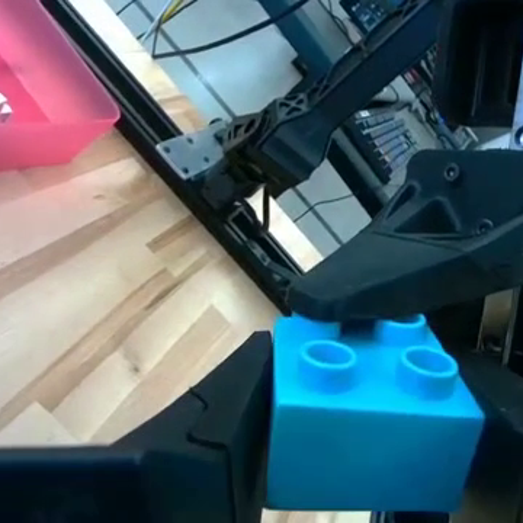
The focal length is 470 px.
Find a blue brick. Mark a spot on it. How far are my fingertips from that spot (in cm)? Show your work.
Where the fingertips would meet: pixel (349, 348), depth ≈ 11.0 cm
Blue brick: pixel (368, 411), depth ≈ 6.9 cm
Ahead = object depth - fingertip depth = 6.9 - 11.0 = -4.1 cm
Right of the fingertips ≈ -0.1 cm
Down from the fingertips ≈ 0.2 cm
Straight-line distance = √(ahead² + right² + down²) = √((-4.1)² + (-0.1)² + 0.2²) = 4.1 cm
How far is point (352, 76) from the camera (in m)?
0.450
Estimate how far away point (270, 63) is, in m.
1.978
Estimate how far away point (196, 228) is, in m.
0.539
